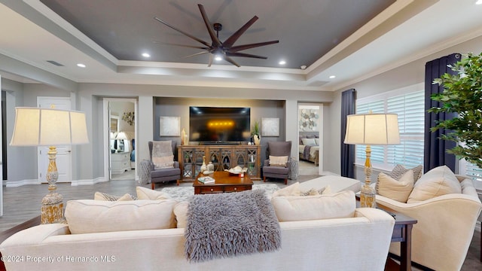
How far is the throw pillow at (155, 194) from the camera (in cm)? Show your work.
Opposite edges: (136, 197), (172, 198)
Real span ≈ 26.2 cm
Apparent span = √((172 − 136)² + (198 − 197)²) = 36 px
Focal length ≈ 190 px
Depth = focal length × real span / apparent span = 190 × 26.2 / 36 = 138.3 cm
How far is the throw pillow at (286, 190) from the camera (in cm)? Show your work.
Opposite edges: (272, 194), (301, 192)
Real span ≈ 22.7 cm
Apparent span = √((301 − 272)² + (194 − 192)²) = 29 px
Depth = focal length × real span / apparent span = 190 × 22.7 / 29 = 148.7 cm
